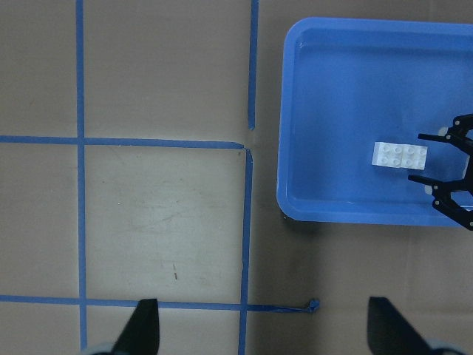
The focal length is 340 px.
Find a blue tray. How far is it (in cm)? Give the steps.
Pixel: (366, 81)
Edge pixels: (371, 223), (381, 20)
Apparent size = √((381 − 371)² + (223 − 20)²) = 203 px
Physical size ≈ 26.4 cm
Distance = focal length × physical size ÷ apparent size = 340 × 26.4 ÷ 203 = 44.2 cm
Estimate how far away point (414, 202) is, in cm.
49.2
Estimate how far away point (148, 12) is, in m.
0.467
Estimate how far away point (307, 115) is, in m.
0.479
